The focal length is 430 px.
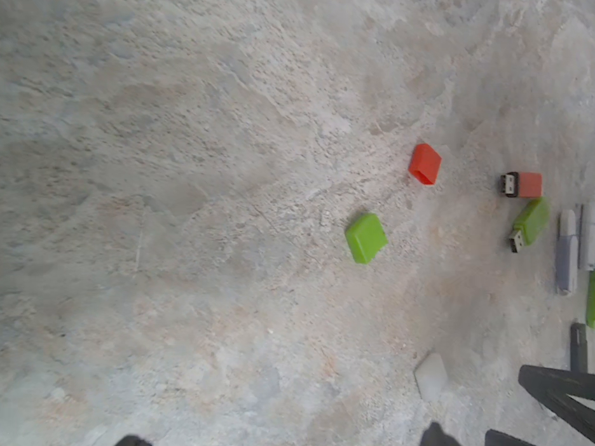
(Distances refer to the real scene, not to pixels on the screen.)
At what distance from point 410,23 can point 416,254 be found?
11.7 cm

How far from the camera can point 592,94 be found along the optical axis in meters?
0.382

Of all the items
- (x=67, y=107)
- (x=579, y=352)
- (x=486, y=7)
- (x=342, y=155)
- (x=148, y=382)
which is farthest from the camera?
(x=579, y=352)

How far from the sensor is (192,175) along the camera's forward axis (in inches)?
6.02

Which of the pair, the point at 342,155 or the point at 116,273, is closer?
the point at 116,273

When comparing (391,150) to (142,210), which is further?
(391,150)

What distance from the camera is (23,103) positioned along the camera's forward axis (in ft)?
0.394

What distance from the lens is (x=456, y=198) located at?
259mm

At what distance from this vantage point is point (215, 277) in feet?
0.528

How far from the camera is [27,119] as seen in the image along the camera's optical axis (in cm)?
12.1

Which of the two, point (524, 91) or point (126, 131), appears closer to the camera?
point (126, 131)

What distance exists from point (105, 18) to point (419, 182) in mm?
170

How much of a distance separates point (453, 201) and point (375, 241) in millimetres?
79

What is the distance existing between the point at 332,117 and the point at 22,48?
0.396 feet

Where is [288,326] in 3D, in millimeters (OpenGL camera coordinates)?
(-4, -41, -184)

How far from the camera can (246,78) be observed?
0.164 m

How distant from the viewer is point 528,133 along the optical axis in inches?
12.29

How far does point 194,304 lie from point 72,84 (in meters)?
0.079

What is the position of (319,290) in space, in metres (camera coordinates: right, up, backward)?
(0.010, -0.028, -0.194)

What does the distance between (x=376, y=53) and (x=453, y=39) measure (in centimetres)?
7.0

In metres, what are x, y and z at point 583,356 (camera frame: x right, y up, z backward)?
(0.247, -0.107, -0.376)

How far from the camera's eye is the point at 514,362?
1.027 feet

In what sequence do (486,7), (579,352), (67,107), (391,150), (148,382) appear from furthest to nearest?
(579,352) → (486,7) → (391,150) → (148,382) → (67,107)
